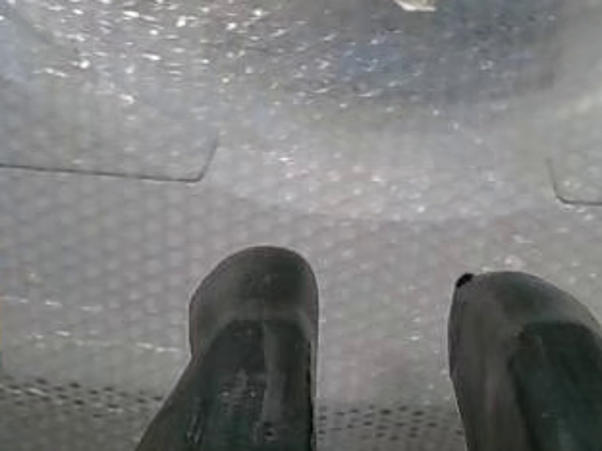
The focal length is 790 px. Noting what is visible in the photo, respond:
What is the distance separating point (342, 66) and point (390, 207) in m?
0.058

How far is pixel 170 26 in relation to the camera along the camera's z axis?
0.287 m

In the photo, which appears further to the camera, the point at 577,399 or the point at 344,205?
the point at 344,205

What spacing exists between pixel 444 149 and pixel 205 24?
10.2cm

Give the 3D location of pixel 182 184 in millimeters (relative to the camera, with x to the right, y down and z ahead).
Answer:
(-46, -16, 305)

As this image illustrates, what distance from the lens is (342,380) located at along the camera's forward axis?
0.342 metres

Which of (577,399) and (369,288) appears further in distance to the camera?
(369,288)

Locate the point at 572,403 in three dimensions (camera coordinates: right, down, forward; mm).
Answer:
(23, 15, 67)

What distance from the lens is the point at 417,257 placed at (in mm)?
315

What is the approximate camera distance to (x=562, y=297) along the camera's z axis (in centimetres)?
8.7

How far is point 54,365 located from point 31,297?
0.035m

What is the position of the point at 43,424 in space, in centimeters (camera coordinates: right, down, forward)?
(-11.8, 9.2, 36.2)

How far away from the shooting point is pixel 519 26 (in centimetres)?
28.9

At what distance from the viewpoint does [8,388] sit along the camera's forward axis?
0.353m

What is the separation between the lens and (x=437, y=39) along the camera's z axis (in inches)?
11.33

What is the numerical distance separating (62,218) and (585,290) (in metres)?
0.217

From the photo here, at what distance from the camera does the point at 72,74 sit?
29.2 centimetres

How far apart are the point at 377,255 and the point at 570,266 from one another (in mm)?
81

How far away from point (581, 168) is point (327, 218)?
103 millimetres

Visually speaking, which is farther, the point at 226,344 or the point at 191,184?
the point at 191,184

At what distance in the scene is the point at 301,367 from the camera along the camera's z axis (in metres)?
0.073
